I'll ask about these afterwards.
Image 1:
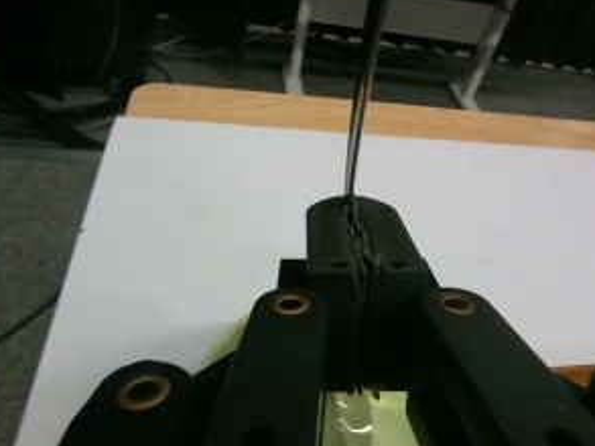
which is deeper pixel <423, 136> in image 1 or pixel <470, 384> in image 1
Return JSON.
{"answer": "pixel <423, 136> in image 1"}
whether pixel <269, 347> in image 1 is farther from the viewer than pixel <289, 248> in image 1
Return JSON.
{"answer": false}
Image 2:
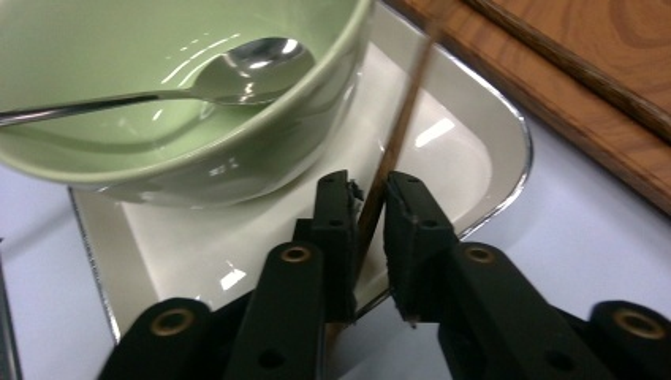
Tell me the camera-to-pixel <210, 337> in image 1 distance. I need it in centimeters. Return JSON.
{"answer_cm": 22.4}
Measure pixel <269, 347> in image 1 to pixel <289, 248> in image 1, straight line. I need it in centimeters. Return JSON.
{"answer_cm": 21.3}
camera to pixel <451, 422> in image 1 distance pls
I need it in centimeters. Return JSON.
{"answer_cm": 6.7}
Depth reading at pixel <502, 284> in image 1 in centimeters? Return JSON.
{"answer_cm": 27.8}
